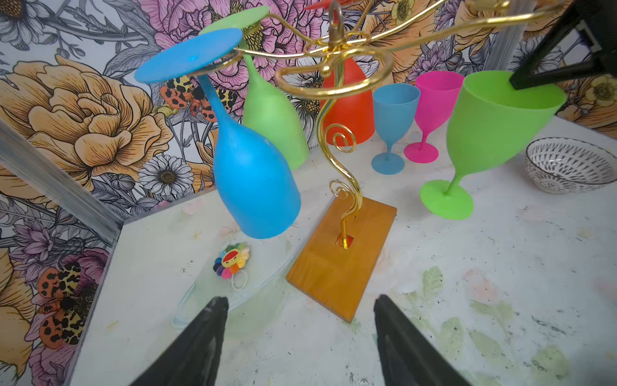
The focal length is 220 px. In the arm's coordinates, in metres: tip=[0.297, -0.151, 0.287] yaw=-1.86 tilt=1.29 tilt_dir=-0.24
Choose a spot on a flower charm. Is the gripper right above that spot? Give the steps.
Flower charm: pixel (232, 261)
Spot straight below the gripper: below the image
Gap right in the image: about -0.174 m
Gap up in the image: about 0.178 m
Image right, in the arm's axes = (cos(yaw), sin(yaw)) = (cos(-1.86), sin(-1.86)) = (-0.285, -0.958)
Image up, in the arm's axes = (-sin(yaw), cos(yaw)) = (0.958, -0.285)
Move = gap right * image right + gap up * image up = -0.174 * (-0.285, -0.958) + 0.178 * (0.958, -0.285) = (0.220, 0.116) m
Goal = tip + move = (0.297, -0.151) + (0.220, 0.116) = (0.517, -0.035) m
Distance to move = sqrt(0.220^2 + 0.116^2) = 0.249 m
Lined up (within 0.02 m)? 0.249 >= 0.02, so no
